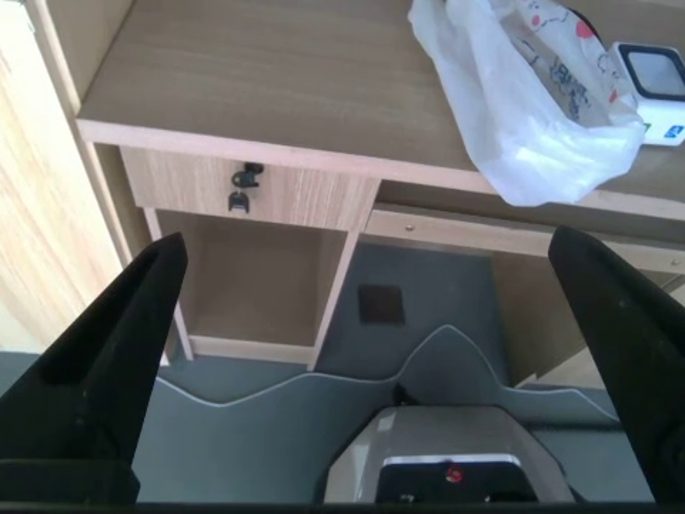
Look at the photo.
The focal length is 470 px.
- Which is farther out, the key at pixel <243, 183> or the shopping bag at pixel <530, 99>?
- The key is the more distant one.
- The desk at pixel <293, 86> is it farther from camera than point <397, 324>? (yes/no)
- No
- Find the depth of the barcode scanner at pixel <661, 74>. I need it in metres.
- Looks like 0.58 m.
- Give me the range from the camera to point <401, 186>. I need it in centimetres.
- Looks like 59 cm.
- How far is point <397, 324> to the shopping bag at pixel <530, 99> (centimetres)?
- Looks like 79 cm.
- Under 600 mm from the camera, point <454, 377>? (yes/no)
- No
